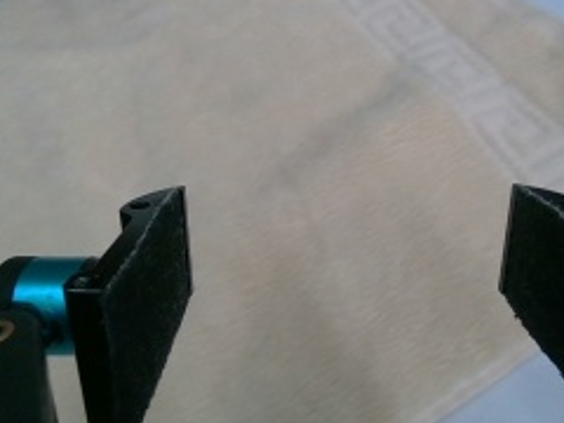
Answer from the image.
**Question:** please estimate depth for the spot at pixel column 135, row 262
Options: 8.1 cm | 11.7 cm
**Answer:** 8.1 cm

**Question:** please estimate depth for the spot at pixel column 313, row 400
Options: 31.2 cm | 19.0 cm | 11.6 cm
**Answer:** 19.0 cm

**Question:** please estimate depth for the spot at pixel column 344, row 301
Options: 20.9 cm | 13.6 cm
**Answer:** 20.9 cm

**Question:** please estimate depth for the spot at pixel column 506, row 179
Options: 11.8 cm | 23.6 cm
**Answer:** 23.6 cm

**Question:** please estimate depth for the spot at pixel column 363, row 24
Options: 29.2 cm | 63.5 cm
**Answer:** 29.2 cm

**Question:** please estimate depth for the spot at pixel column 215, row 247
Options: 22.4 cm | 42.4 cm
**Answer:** 22.4 cm

